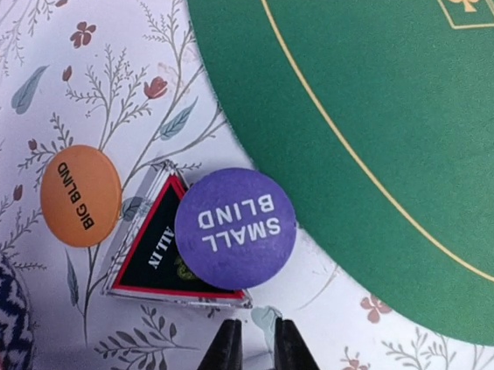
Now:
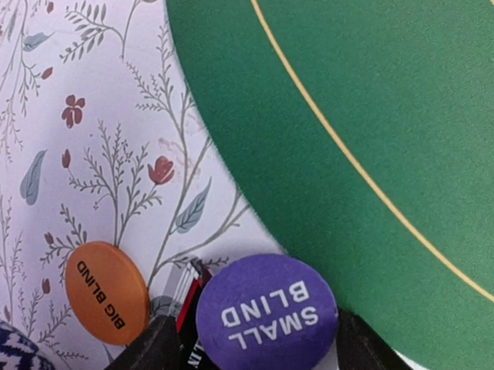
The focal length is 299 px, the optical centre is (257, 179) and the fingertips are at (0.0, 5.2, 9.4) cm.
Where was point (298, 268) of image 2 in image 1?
[267, 183]
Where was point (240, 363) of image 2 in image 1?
[210, 265]
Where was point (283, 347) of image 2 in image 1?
[249, 253]
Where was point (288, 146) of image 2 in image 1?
[264, 79]
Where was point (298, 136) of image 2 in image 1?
[273, 73]
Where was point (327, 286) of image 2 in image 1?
[289, 202]
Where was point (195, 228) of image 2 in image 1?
[176, 136]
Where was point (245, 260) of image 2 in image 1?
[223, 171]
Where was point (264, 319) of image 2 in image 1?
[235, 224]
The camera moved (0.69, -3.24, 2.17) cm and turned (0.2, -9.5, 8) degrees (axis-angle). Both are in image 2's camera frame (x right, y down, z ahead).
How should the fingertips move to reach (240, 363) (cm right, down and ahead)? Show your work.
Same point in image 1: (210, 265)
Lens distortion: too large to triangulate
Depth ≈ 8.6 cm
Right of the camera ≈ -0.5 cm
Down from the camera ≈ 6.1 cm
Offset = (right, down, depth) − fingertips = (-0.5, 6.1, 8.6) − (0.0, 5.2, 9.4) = (-0.5, 0.9, -0.8) cm
Between the fingers? yes
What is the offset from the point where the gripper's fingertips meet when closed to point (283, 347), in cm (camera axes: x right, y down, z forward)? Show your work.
Same point in image 1: (249, 253)
Lens distortion: too large to triangulate
Depth ≈ 8.6 cm
Right of the camera ≈ 0.9 cm
Down from the camera ≈ 5.4 cm
Offset = (right, down, depth) − fingertips = (0.9, 5.4, 8.6) − (0.0, 5.2, 9.4) = (0.9, 0.2, -0.8) cm
Between the fingers? yes
